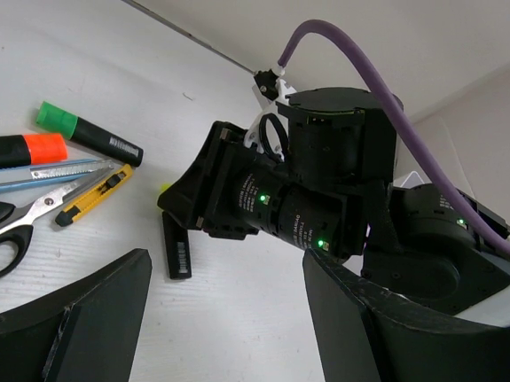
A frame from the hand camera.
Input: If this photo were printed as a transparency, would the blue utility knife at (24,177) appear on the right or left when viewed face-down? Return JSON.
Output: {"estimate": "right"}
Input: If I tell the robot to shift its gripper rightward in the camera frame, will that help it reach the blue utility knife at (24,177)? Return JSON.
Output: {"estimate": "no"}
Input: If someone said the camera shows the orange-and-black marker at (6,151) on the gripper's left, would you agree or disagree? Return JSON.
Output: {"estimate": "agree"}
